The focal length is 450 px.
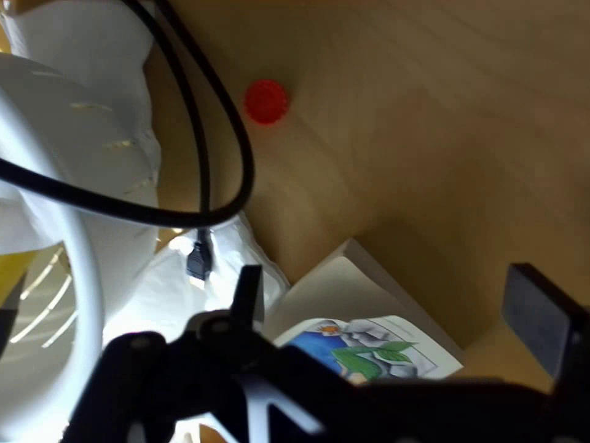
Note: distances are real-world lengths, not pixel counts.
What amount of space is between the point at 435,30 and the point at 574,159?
11.8 centimetres

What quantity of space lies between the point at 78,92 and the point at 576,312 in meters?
0.27

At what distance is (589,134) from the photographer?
27.2 centimetres

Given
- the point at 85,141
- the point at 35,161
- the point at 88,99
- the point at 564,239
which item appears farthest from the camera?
the point at 564,239

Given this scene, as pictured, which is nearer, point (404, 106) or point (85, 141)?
point (85, 141)

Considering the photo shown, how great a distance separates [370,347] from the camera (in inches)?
12.72

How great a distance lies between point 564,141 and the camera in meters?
0.28

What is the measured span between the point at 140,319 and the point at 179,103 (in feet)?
0.63

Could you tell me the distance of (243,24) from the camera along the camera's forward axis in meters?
0.31

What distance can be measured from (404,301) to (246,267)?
20.3cm

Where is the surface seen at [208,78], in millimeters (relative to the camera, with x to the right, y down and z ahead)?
(-63, -104, 329)

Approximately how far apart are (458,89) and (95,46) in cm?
26.3

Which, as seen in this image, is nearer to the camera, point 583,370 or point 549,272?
point 583,370

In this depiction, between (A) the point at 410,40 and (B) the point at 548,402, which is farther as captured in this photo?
(A) the point at 410,40

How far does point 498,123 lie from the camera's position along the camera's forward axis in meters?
0.28

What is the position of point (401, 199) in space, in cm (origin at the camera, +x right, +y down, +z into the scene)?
(7.6, -1.6, 32.0)

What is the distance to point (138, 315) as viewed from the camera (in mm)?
400

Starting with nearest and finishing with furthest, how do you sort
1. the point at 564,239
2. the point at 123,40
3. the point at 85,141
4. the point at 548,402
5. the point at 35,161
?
the point at 548,402 < the point at 35,161 < the point at 85,141 < the point at 564,239 < the point at 123,40

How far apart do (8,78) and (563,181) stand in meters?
0.32

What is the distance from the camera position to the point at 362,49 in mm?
294

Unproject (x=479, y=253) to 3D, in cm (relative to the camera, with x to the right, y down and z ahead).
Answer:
(13.0, 2.3, 31.7)

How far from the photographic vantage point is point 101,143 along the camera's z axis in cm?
24.9

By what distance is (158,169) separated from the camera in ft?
1.19
